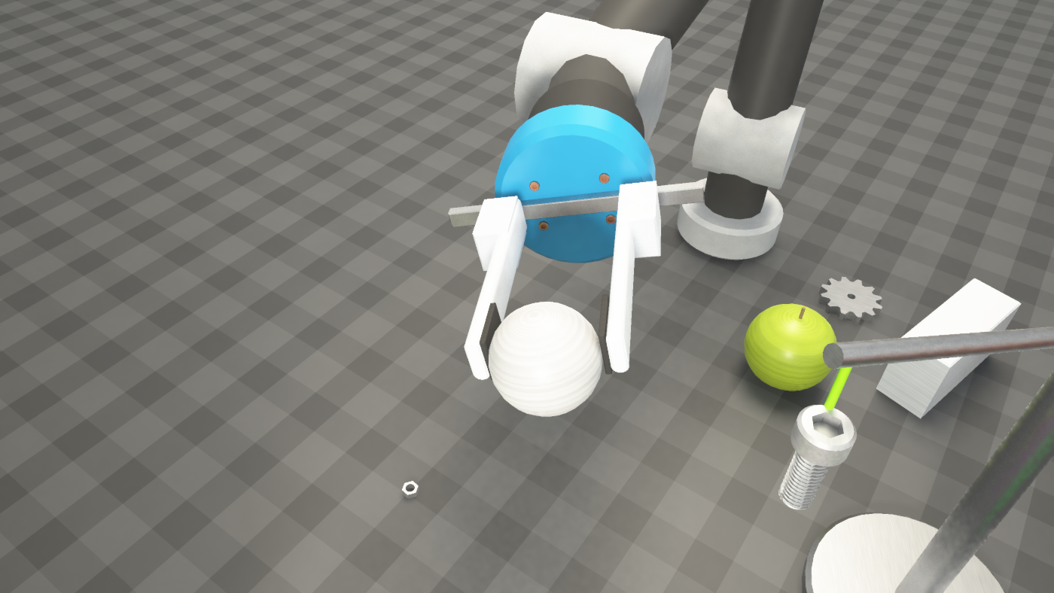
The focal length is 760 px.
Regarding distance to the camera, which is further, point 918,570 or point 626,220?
point 918,570

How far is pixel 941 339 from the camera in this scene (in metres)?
0.250

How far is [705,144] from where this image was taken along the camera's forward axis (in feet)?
2.142

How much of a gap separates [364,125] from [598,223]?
566 mm

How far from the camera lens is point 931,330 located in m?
0.559

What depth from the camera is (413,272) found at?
27.02 inches

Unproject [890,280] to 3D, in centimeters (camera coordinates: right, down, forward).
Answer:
(32.8, -1.5, 69.1)

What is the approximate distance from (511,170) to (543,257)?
339mm

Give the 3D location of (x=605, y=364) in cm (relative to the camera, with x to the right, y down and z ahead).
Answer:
(2.9, 2.5, 28.5)

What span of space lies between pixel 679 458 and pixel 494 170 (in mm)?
393

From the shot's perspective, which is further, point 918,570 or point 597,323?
point 597,323

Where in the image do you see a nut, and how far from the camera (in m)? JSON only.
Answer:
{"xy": [408, 486], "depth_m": 0.519}

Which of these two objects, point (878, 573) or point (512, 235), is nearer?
point (512, 235)

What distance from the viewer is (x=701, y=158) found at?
0.665m

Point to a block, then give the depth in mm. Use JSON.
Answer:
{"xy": [945, 374], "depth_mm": 539}

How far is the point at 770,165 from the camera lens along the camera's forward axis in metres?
0.637

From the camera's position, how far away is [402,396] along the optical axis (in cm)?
58.1

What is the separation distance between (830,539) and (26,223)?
746 mm

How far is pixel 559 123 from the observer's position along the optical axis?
1.162 ft
